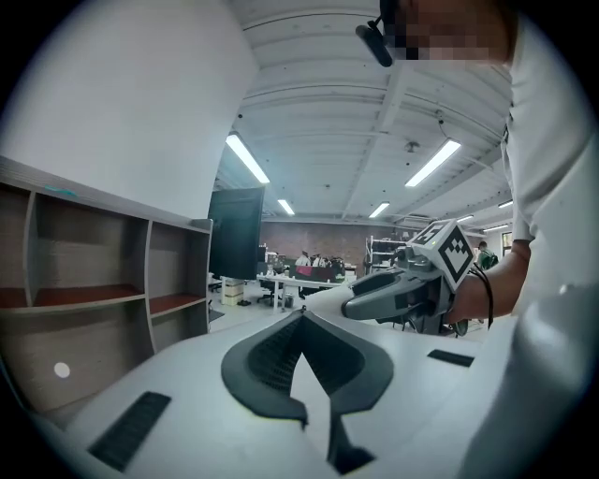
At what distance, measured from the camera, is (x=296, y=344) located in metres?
0.091

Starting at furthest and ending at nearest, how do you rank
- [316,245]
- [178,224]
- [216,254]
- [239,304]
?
1. [316,245]
2. [239,304]
3. [216,254]
4. [178,224]

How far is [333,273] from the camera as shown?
7.684 ft

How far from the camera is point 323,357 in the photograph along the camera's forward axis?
0.243 feet

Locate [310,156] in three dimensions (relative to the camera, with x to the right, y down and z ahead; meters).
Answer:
(0.218, -1.535, 2.317)

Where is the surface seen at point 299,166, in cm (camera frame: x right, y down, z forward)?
(3.6, -150.2, 264.0)

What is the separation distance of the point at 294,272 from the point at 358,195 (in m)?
2.673

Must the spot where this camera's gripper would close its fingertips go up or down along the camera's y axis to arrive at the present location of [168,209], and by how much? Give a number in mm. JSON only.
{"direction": "up", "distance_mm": 181}

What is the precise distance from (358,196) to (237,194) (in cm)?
343.2

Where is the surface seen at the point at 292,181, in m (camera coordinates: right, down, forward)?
(-0.135, -1.422, 3.206)

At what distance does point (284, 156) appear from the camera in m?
2.360

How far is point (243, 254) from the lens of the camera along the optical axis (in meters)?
1.013

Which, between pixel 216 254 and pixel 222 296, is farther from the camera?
pixel 222 296

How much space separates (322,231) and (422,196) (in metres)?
3.146

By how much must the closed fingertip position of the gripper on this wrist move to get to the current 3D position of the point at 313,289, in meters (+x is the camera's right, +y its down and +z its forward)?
(0.280, 0.878, 2.526)

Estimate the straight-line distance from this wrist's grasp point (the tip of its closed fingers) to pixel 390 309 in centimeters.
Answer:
10.8

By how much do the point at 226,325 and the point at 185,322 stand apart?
1976 millimetres

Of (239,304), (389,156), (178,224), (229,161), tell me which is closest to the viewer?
(178,224)

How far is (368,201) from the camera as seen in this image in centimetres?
380.4

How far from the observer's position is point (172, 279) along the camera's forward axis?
0.459 m

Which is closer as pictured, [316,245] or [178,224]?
[178,224]

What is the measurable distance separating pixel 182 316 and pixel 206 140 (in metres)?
0.863

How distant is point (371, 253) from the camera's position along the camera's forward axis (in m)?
4.336

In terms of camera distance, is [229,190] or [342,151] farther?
[342,151]

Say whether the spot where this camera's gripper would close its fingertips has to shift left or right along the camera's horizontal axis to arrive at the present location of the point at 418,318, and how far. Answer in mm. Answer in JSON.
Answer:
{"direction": "right", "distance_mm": 144}

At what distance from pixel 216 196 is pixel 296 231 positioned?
360.0cm

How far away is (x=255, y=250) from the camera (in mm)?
1007
